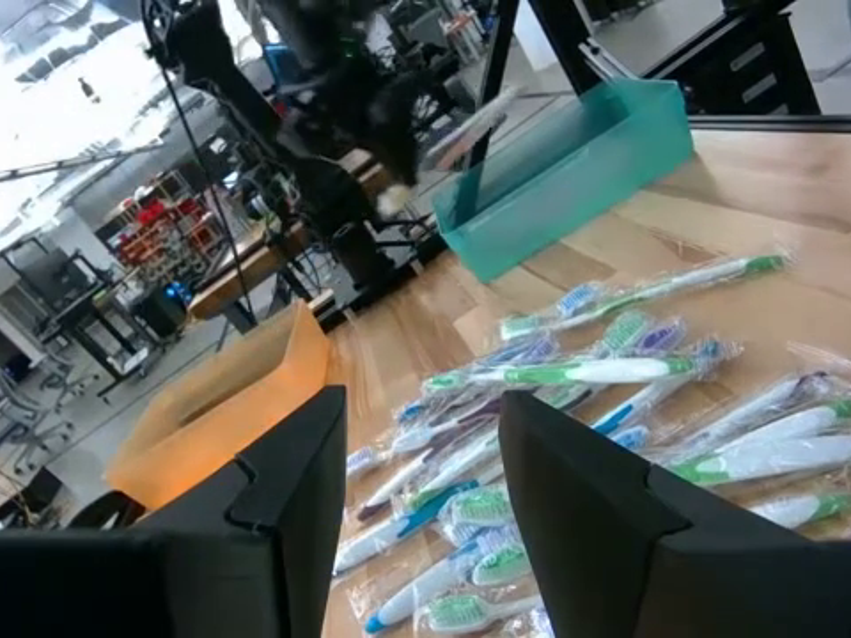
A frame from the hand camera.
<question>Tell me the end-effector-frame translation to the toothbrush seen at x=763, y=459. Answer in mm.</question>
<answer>right by 154; down by 83; forward by 115</answer>
